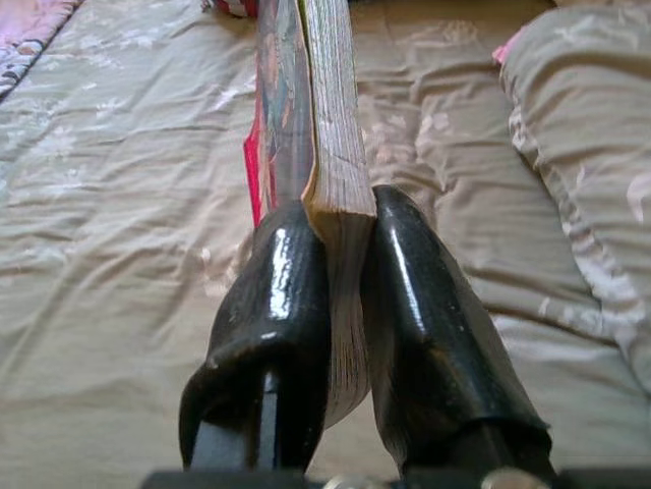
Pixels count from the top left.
- pixel x=144, y=126 observed depth: 60.8 cm
- the book at x=332, y=173 / pixel x=144, y=126 distance: 61.8 cm
- dist pixel x=433, y=185 to pixel x=148, y=329: 34.8 cm
- range pixel x=581, y=399 to pixel x=118, y=277: 43.7 cm
- lens-to-pixel x=118, y=277 distance: 42.4 cm
- depth diff pixel x=433, y=185 - the book at x=332, y=173: 40.2 cm
- dist pixel x=593, y=262 to pixel x=35, y=188: 65.3 cm
- camera-to-pixel x=581, y=399 distance: 30.1 cm
